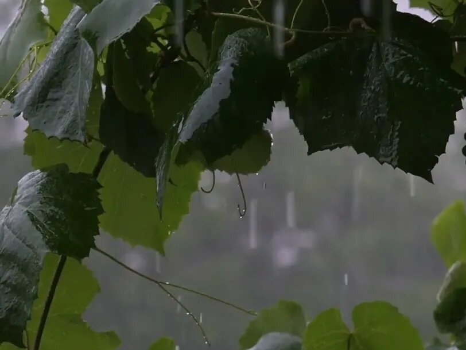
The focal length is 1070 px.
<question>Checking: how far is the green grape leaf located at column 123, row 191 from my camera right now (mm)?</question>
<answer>1085 mm</answer>
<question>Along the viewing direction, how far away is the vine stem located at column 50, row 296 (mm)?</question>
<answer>1012 mm</answer>
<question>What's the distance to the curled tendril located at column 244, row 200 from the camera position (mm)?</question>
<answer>1108 mm</answer>
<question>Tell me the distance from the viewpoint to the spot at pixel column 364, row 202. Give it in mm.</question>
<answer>1635 mm</answer>
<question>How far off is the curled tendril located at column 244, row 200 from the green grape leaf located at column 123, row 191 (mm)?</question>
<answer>122 mm</answer>
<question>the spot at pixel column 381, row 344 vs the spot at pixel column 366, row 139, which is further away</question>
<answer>the spot at pixel column 381, row 344</answer>
